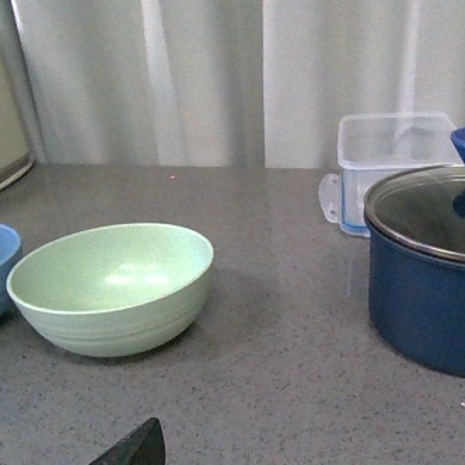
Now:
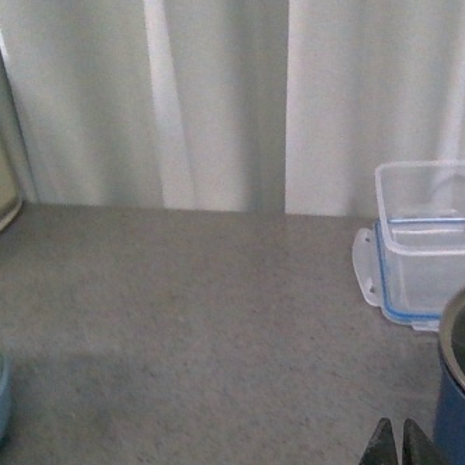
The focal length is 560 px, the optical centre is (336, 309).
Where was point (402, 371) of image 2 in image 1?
[352, 266]
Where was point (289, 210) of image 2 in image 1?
[268, 165]
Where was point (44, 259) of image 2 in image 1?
[52, 200]
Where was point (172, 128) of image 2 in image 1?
[165, 89]
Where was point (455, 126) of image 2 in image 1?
[411, 84]
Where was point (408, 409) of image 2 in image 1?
[353, 287]
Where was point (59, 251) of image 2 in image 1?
[65, 195]
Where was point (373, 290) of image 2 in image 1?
[333, 212]
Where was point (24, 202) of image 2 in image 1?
[35, 161]
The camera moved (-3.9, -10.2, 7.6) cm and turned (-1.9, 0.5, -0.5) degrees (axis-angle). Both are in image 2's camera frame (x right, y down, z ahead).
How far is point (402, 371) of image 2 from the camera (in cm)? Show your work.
In image 1: (352, 266)
Lens distortion: small
Corrected for the turn = (352, 266) rotated by (1.9, -0.5, 0.5) degrees = (348, 247)
Parallax in y = 247 - 371 = -124 px
Pixels from centre = 247 - 309 = -62 px
Depth = (focal length * move down - pixels from centre * move ahead) / parallax = (560 * (-10.2) - (-62) * 7.6) / (-124) = (-5712 - (-471.2)) / (-124) = -5240.8 / (-124) = 42.3 cm
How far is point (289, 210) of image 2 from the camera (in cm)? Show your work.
In image 1: (268, 165)
Lens distortion: small
Corrected for the turn = (268, 165) rotated by (1.9, -0.5, 0.5) degrees = (264, 144)
Parallax in y = 144 - 210 = -66 px
Pixels from centre = 144 - 309 = -165 px
Depth = (focal length * move down - pixels from centre * move ahead) / parallax = (560 * (-10.2) - (-165) * 7.6) / (-66) = (-5712 - (-1254)) / (-66) = -4458 / (-66) = 67.5 cm
